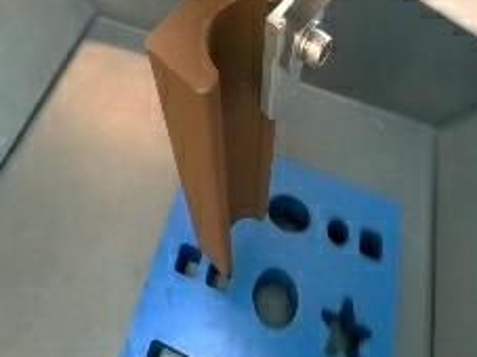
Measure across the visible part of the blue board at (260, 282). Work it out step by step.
Actual size ≈ 23.7 cm
Endpoints: (148, 282), (396, 282)
Apparent size = 396 - 148 = 248 px
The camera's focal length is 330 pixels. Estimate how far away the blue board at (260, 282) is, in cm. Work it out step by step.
Distance = focal length × actual size / apparent size = 330 × 23.7 / 248 = 31.5 cm
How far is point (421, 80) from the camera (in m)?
0.404
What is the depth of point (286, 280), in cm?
32.6
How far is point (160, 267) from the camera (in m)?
0.322
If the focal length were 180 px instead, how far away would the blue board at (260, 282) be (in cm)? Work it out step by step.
Distance = focal length × actual size / apparent size = 180 × 23.7 / 248 = 17.2 cm
